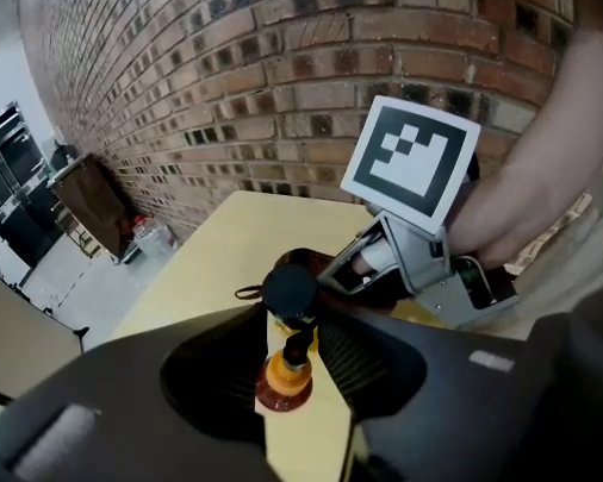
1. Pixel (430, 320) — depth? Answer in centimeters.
24.9
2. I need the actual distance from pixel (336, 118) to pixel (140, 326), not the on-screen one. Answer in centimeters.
59.3
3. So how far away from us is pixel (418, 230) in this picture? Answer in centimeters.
9.0
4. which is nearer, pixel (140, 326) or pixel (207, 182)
pixel (140, 326)
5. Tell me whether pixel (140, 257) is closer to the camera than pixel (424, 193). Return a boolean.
False
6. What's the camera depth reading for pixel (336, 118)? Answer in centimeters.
30.5
